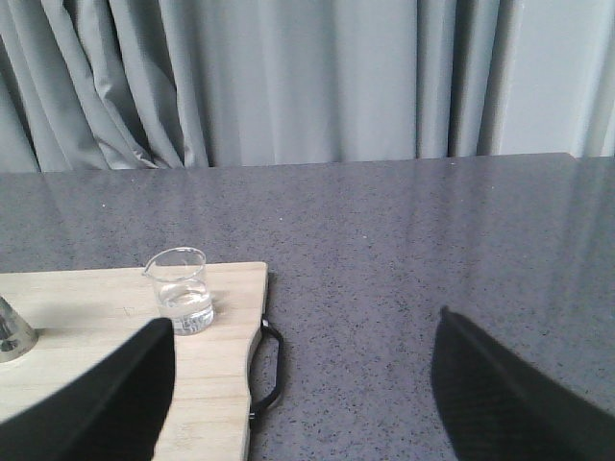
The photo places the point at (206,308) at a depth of 41.2 cm.
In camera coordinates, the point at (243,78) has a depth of 75.2 cm.
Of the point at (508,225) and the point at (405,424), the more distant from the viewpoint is the point at (508,225).
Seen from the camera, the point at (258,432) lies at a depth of 34.3 cm.
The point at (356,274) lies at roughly 51.0 cm from the camera.
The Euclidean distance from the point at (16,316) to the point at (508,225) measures 52.7 cm.
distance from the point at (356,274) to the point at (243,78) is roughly 40.6 cm
